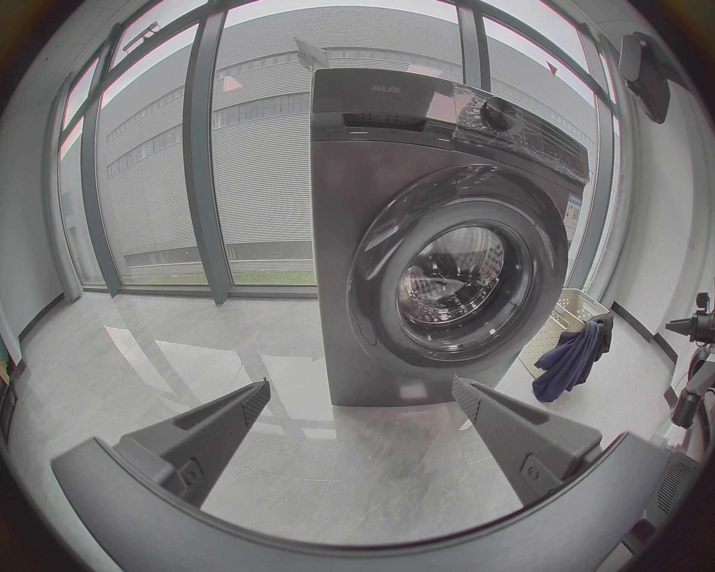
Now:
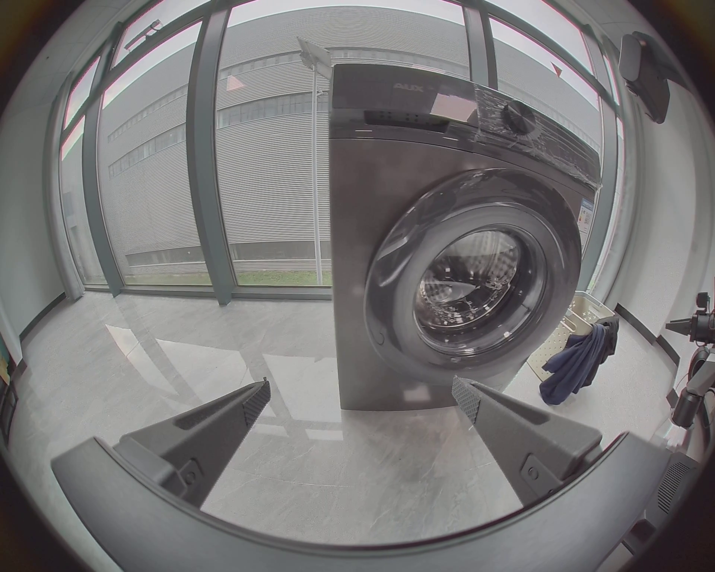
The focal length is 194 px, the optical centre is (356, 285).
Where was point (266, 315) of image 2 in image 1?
[262, 314]
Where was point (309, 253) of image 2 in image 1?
[306, 253]
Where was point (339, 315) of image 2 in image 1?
[325, 313]
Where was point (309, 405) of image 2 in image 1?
[301, 401]
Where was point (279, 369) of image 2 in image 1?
[275, 368]
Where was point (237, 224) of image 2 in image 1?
[236, 224]
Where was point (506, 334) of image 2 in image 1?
[492, 331]
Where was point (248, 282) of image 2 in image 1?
[246, 281]
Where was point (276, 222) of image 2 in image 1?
[271, 221]
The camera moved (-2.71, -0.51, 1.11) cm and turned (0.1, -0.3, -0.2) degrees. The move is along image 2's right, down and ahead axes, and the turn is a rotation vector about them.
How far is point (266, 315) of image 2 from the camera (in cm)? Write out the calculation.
Same point in image 1: (262, 314)
Lens distortion: small
Corrected for the turn = (262, 314) rotated by (-0.1, 0.3, 0.2) degrees = (263, 314)
Shift in x = 263 − 266 = -3 px, too small to triangulate
Depth by eye ≈ 103.4 cm
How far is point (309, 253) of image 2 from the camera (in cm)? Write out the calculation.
Same point in image 1: (306, 253)
Lens distortion: small
Corrected for the turn = (306, 253) rotated by (-0.1, 0.3, 0.2) degrees = (307, 253)
Shift in x = 307 − 309 = -2 px, too small to triangulate
Depth by eye ≈ 111.0 cm
